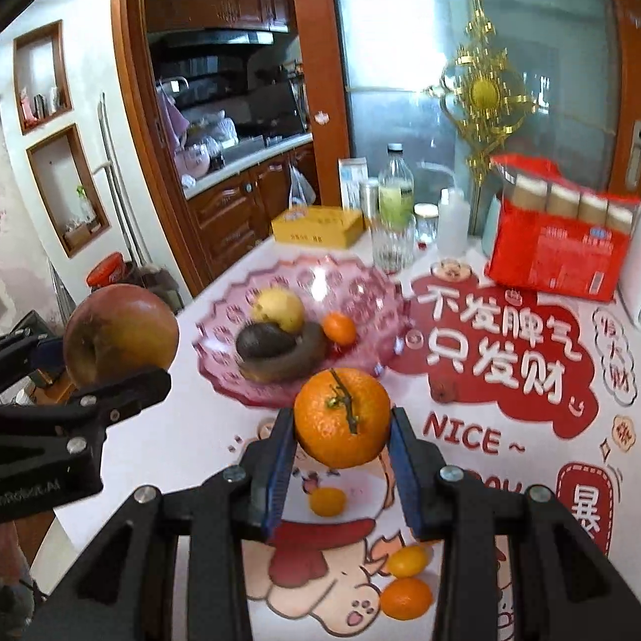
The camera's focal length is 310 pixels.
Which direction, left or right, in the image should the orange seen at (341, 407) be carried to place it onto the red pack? Right
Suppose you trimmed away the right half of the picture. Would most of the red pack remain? No
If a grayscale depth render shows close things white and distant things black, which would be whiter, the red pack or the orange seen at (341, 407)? The orange
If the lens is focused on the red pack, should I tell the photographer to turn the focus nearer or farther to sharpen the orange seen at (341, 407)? Nearer
